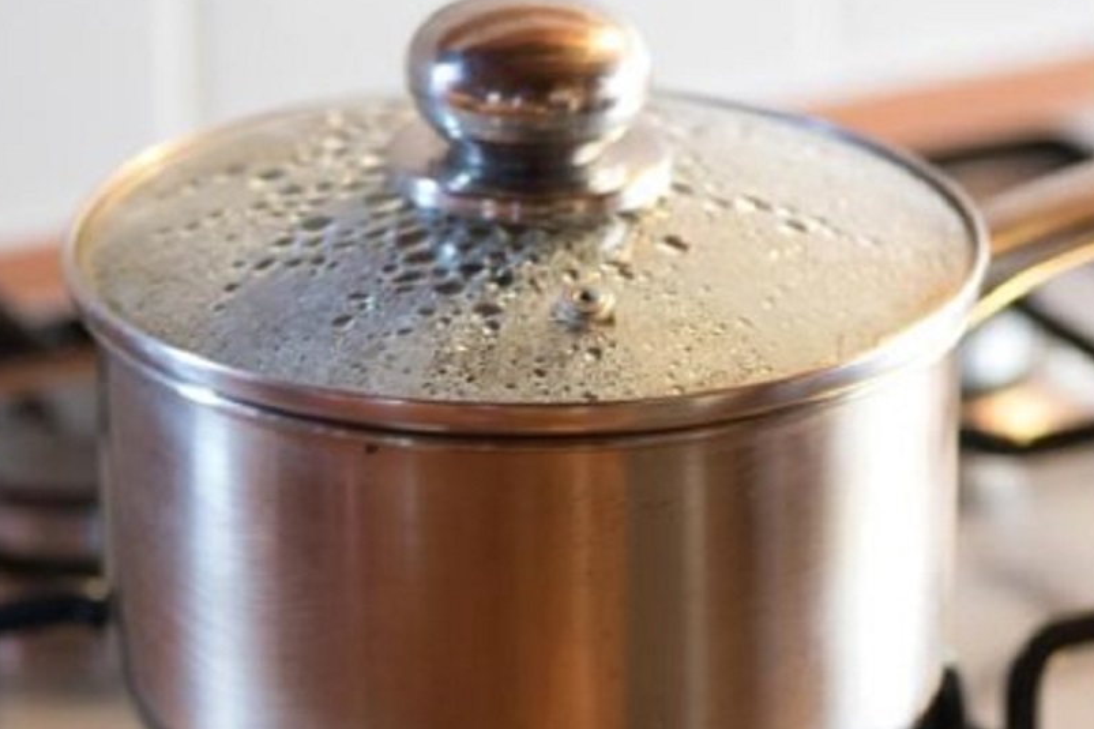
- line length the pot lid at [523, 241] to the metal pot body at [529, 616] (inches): 3.3
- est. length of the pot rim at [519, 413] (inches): 6.4
